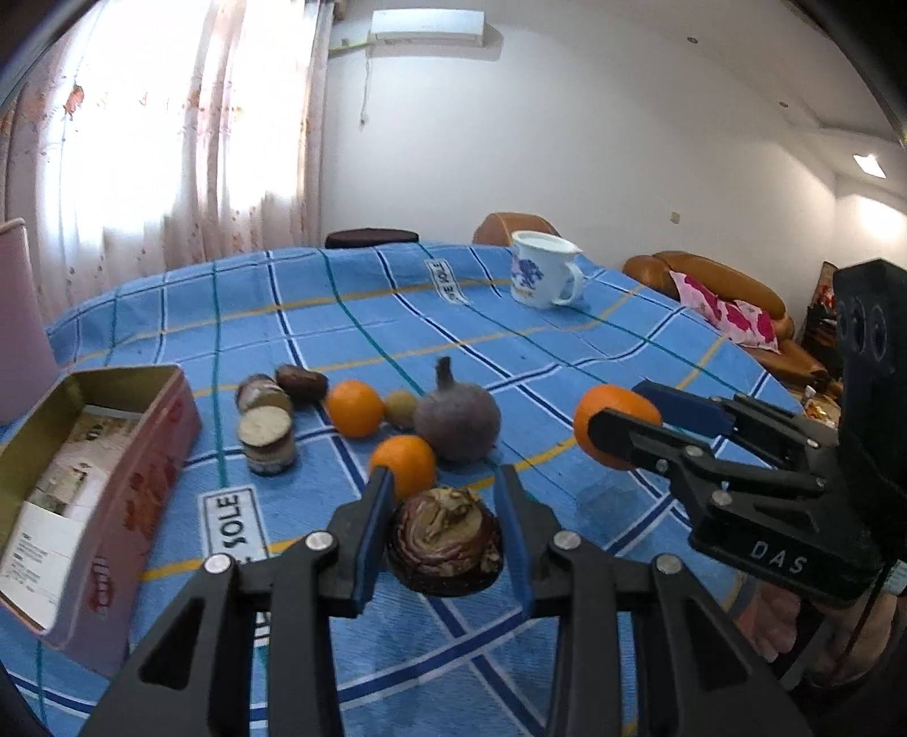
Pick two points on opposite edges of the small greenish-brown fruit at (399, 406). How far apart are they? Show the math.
Actual size ≈ 2.5 cm
Edges: (395, 426), (404, 390)
Size in the image = √((404 - 395)² + (426 - 390)²) = 37 px
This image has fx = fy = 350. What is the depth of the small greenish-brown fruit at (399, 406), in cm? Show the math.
Depth = focal length × actual size / size in the image = 350 × 2.5 / 37 = 23.6 cm
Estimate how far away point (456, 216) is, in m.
2.323
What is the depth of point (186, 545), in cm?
12.8
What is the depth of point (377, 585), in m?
0.134
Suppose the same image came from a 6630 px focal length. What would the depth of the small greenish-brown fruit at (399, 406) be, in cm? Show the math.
Depth = focal length × actual size / size in the image = 6630 × 2.5 / 37 = 448.0 cm
